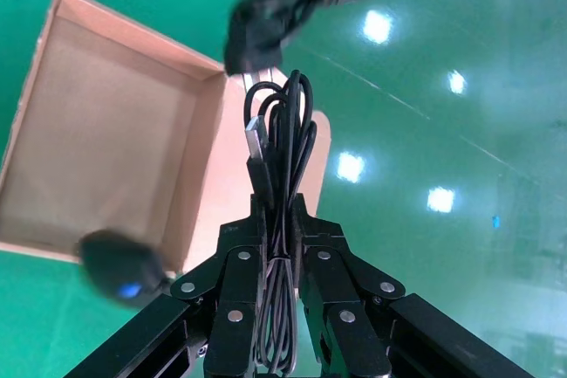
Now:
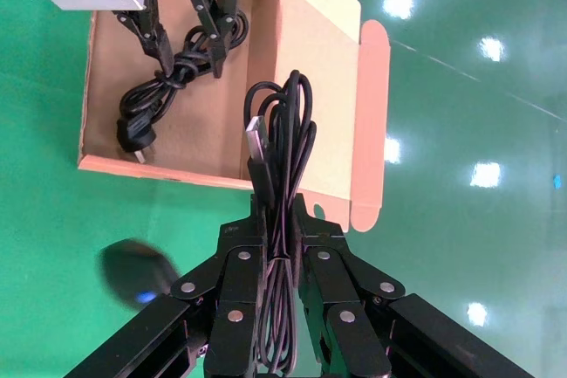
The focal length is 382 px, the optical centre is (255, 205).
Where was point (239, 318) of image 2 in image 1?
on the gripper
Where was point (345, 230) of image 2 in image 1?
hidden
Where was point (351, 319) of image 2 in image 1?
on the gripper
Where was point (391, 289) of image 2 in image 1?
on the gripper
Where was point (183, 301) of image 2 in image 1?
on the gripper
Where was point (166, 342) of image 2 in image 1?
on the gripper
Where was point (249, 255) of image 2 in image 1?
on the gripper
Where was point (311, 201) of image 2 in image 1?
hidden
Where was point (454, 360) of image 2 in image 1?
on the gripper
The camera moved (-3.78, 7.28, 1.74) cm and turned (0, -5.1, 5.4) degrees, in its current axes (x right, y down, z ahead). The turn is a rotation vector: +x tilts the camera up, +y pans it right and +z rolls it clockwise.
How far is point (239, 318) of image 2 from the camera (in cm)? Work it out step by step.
In image 1: it moves with the camera, so can't triangulate
Depth by eye ~ 8.8 cm
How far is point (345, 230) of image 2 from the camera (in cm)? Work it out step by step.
In image 1: hidden, so can't triangulate
Depth by eye ~ 51.1 cm
